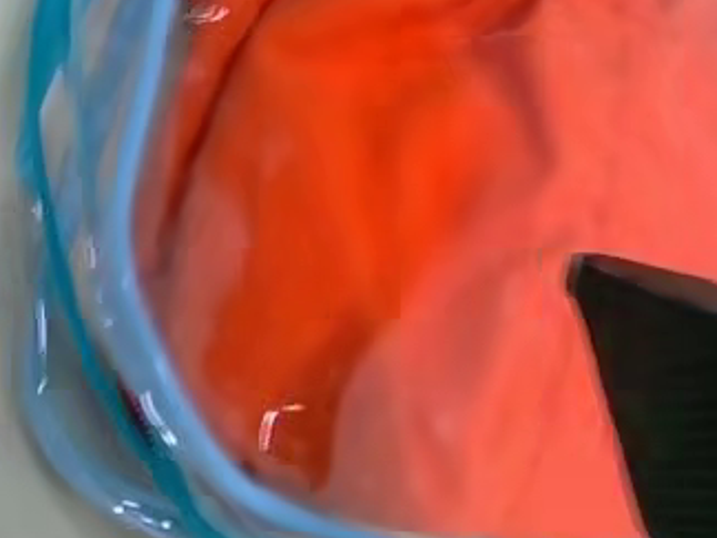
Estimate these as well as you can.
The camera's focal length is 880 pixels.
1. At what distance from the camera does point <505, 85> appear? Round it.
16 centimeters.
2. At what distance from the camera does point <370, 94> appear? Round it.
15 centimeters.
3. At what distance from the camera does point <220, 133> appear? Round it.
14 centimeters.
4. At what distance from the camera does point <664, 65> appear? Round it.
19 centimeters.
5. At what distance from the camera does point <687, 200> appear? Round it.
18 centimeters.
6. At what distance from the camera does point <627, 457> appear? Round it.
10 centimeters.
